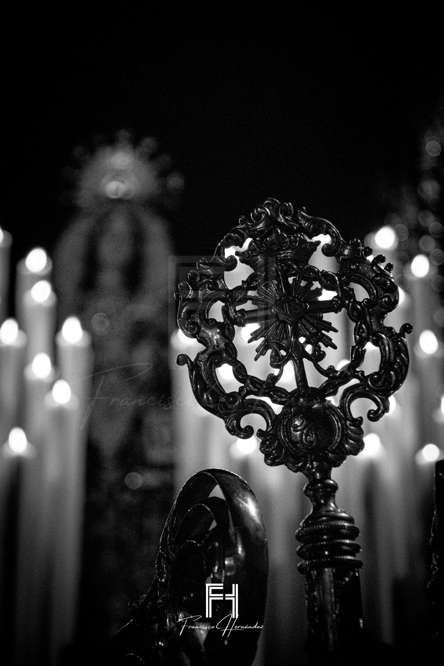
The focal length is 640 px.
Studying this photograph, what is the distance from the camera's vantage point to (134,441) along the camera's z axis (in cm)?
246

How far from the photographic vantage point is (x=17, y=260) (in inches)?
106

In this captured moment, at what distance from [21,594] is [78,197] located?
5.26 feet

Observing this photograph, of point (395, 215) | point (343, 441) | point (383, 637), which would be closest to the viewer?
point (343, 441)

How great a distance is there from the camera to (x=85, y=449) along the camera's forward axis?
2496mm

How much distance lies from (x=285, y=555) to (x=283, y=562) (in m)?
0.02

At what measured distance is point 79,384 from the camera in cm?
257

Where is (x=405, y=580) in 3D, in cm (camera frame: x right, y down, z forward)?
(66, 89, 232)

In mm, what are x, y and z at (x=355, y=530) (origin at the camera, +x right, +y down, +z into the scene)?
(93, 137, 447)

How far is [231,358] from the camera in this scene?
0.53 m

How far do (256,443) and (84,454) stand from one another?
26.8 inches

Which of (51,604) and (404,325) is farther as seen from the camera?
(51,604)

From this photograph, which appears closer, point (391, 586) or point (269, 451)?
point (269, 451)

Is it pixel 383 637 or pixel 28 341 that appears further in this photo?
pixel 28 341

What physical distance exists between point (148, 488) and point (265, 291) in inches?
76.4

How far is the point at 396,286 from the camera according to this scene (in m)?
0.55

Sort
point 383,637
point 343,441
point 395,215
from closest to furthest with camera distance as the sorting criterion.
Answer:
point 343,441, point 383,637, point 395,215

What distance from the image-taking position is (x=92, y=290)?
8.99 feet

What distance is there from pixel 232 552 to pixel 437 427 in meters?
2.37

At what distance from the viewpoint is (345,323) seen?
2.60 m

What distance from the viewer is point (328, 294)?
115 centimetres

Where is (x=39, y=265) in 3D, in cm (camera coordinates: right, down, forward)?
(-77, -28, 270)

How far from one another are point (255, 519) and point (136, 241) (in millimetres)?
2451
